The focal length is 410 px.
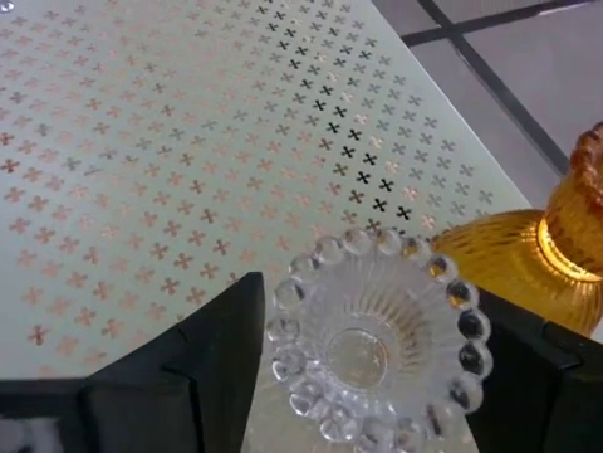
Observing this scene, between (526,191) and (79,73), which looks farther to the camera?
(526,191)

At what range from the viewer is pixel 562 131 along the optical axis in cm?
153.9

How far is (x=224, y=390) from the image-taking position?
0.236 feet

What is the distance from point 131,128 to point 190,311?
3.76 inches

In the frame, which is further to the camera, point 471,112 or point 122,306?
point 471,112

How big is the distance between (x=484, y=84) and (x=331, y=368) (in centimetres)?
181.9

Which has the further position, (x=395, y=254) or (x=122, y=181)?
(x=122, y=181)

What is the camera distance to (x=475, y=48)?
1.73 meters

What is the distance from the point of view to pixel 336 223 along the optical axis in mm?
179

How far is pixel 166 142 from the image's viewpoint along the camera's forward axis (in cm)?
19.4

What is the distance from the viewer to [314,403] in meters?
0.07

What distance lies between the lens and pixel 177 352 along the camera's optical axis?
0.215 ft

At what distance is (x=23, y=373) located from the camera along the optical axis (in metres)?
0.15

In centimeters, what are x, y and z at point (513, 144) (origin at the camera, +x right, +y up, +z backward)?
(79.5, 30.9, -149.3)

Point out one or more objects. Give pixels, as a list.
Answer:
- clear glass holder (356, 302)

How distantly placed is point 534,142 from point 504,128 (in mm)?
122

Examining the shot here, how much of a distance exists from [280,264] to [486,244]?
3.12 inches

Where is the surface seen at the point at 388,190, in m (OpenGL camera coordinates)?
(0.041, 0.017, -0.189)
